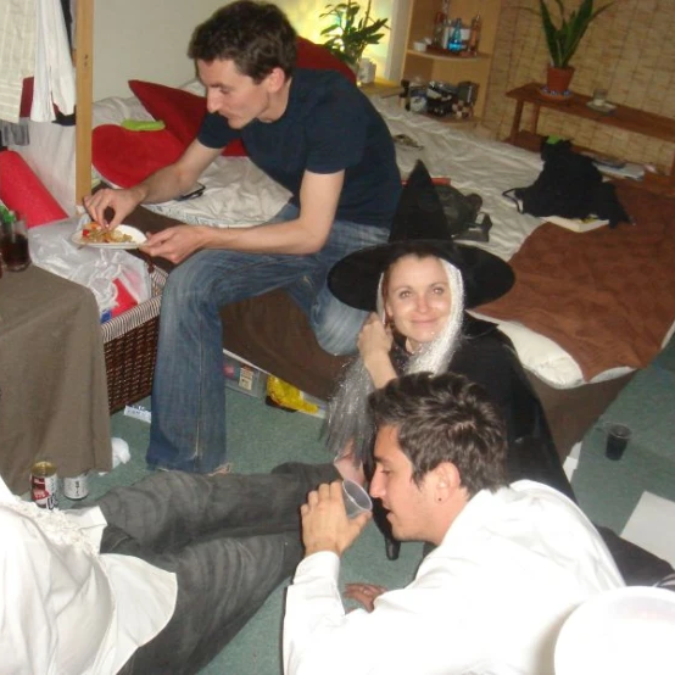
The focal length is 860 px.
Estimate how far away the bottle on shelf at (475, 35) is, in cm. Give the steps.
Opposite edges: (477, 14), (472, 55)
Physical size ≈ 23.3 cm
Size in pixels = √((477 - 472)² + (55 - 14)²) = 41 px
Depth = focal length · physical size / size in pixels = 860 · 23.3 / 41 = 488.7 cm
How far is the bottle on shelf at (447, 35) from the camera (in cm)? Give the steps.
Opposite edges: (450, 20), (443, 48)
Physical size ≈ 16.6 cm
Size in pixels = √((450 - 443)² + (48 - 20)²) = 29 px
Depth = focal length · physical size / size in pixels = 860 · 16.6 / 29 = 492.3 cm
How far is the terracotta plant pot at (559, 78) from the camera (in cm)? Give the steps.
Opposite edges: (560, 67), (560, 94)
Physical size ≈ 14.7 cm
Size in pixels = 94 - 67 = 27 px
Depth = focal length · physical size / size in pixels = 860 · 14.7 / 27 = 468.2 cm
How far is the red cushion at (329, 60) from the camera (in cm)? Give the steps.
Opposite edges: (296, 58), (355, 74)
Physical size ≈ 26.3 cm
Size in pixels = √((355 - 296)² + (74 - 58)²) = 61 px
Depth = focal length · physical size / size in pixels = 860 · 26.3 / 61 = 370.8 cm
